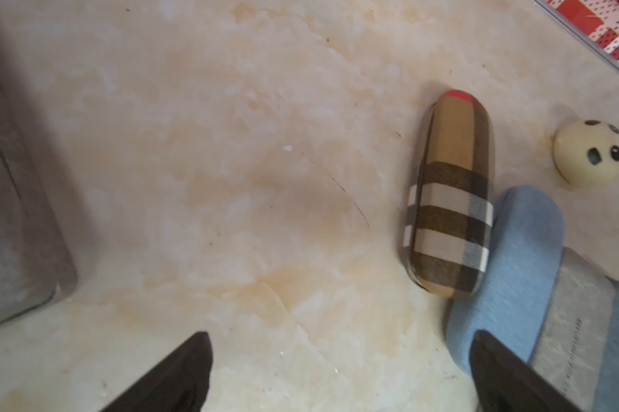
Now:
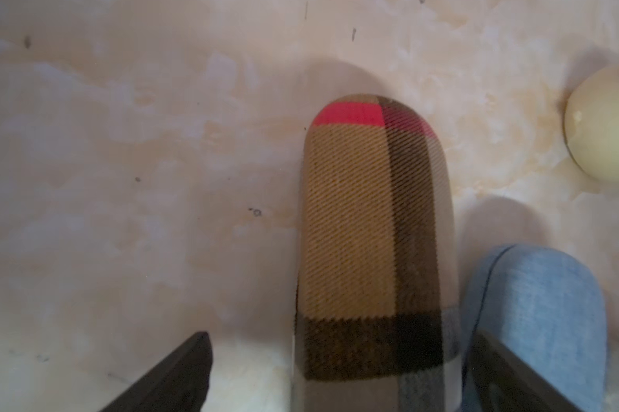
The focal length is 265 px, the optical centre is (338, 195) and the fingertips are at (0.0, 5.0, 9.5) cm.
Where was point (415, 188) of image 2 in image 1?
[483, 129]
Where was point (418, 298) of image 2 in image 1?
[480, 169]
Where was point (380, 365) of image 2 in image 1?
[464, 186]
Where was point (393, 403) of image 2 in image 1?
[467, 202]
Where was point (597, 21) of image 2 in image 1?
[577, 102]
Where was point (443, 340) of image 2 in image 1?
[488, 192]
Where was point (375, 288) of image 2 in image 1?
[464, 157]
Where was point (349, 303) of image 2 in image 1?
[454, 159]
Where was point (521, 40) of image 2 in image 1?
[532, 98]
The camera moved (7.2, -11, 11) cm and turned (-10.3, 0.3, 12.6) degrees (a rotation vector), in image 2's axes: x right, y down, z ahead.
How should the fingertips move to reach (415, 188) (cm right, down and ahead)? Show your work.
Same point in image 1: (483, 129)
Lens distortion: small
With the camera's turn undone = (483, 129) rotated by (10.3, -0.3, -12.6) degrees = (467, 43)
Shift in y = 43 − 188 = -145 px
Pixels from centre = 43 − 195 = -152 px
Depth = (focal length × move down − pixels from centre × move ahead) ÷ shift = (265 × (-11) − (-152) × 11) ÷ (-145) = (-2915 − (-1672)) ÷ (-145) = -1243 ÷ (-145) = 8.6 cm
Right of the camera = (x − centre x) × depth ÷ focal length = (415 − 338) × 8.6 ÷ 265 = 2.5 cm
Down from the camera = (y − centre y) × depth ÷ focal length = (188 − 195) × 8.6 ÷ 265 = -0.2 cm
From the fingertips = (right, down, depth) − fingertips = (2.5, -0.2, 8.6) − (0.0, 5.0, 9.5) = (2.5, -5.2, -0.9) cm
Between the fingers? no
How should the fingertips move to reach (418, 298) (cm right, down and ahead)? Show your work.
Same point in image 1: (480, 169)
Lens distortion: small
With the camera's turn undone = (480, 169) rotated by (10.3, -0.3, -12.6) degrees = (470, 88)
Shift in y = 88 − 298 = -210 px
Pixels from centre = 88 − 195 = -107 px
Depth = (focal length × move down − pixels from centre × move ahead) ÷ shift = (265 × (-11) − (-107) × 11) ÷ (-210) = (-2915 − (-1177)) ÷ (-210) = -1738 ÷ (-210) = 8.3 cm
Right of the camera ≈ 2.5 cm
Down from the camera ≈ 3.0 cm
From the fingertips = (right, down, depth) − fingertips = (2.5, 3.0, 8.3) − (0.0, 5.0, 9.5) = (2.5, -2.0, -1.2) cm
Between the fingers? no
